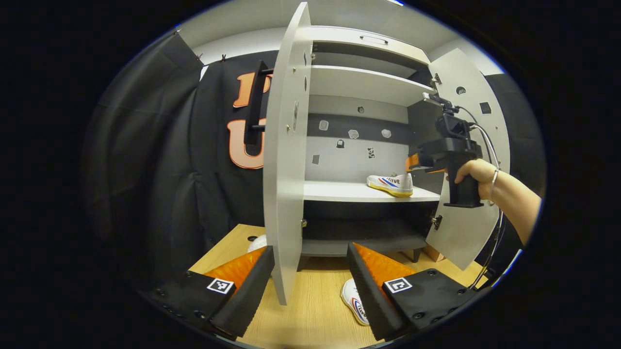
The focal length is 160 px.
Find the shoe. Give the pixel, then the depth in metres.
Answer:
(391, 183), 0.407 metres

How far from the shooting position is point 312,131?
598 millimetres

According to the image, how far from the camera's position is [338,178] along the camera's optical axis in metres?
0.628

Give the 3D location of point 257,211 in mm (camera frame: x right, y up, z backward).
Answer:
(-272, -205, -759)

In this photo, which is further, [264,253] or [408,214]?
[408,214]

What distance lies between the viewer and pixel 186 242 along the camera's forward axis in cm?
56.7

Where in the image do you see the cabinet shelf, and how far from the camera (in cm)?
(339, 191), 44.9 cm

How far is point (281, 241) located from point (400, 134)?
0.680 m

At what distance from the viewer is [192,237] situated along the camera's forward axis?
61.3 cm

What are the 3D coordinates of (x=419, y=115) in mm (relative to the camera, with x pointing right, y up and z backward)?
(467, 297, -489)

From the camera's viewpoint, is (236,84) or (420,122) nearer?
(420,122)

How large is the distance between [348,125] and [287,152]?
50.0 centimetres

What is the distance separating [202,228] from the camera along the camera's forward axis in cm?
69.7

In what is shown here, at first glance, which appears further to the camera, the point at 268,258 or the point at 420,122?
the point at 420,122

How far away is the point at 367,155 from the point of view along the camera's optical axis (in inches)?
24.15

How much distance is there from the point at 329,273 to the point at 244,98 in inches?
40.10

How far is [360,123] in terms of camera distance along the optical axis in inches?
23.28

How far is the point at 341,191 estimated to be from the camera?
1.501 feet

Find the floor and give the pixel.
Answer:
(315, 315)

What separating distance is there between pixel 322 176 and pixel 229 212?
578 mm
